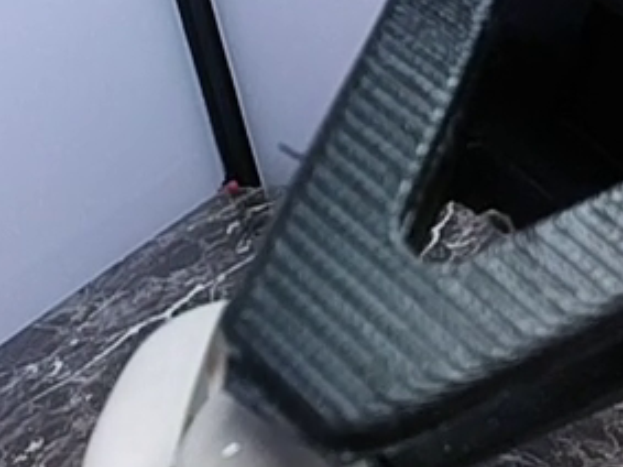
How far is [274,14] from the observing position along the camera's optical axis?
33.57 inches

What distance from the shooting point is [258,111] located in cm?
92.4

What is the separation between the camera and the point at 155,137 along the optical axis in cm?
84.9

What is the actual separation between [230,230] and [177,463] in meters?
0.683

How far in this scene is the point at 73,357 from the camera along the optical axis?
570mm

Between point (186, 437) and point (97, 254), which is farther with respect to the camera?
point (97, 254)

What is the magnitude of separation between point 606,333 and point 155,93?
32.84 inches

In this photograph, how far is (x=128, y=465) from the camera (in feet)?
0.229

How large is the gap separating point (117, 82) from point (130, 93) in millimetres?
21

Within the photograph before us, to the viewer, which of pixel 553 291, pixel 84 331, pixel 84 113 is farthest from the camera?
pixel 84 113

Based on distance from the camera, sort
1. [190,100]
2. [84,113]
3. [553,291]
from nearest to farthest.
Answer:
1. [553,291]
2. [84,113]
3. [190,100]

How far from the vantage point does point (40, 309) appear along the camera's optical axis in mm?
707

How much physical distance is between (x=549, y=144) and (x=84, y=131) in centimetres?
71.4

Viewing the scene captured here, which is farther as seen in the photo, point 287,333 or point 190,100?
point 190,100

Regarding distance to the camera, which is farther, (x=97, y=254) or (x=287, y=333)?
(x=97, y=254)

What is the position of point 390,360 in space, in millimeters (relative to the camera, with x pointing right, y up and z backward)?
(6, -9, -53)

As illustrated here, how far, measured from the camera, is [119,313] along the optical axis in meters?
0.628

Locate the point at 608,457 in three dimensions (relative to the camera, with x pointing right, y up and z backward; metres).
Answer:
(0.139, -0.105, -0.325)

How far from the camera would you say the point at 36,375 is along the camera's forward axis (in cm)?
55.3

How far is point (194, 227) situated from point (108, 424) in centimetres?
71.5

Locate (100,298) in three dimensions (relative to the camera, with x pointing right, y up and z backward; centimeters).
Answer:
(-19.4, -6.0, -67.3)

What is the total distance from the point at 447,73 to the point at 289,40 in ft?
2.706

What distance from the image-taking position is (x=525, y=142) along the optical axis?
0.108 m
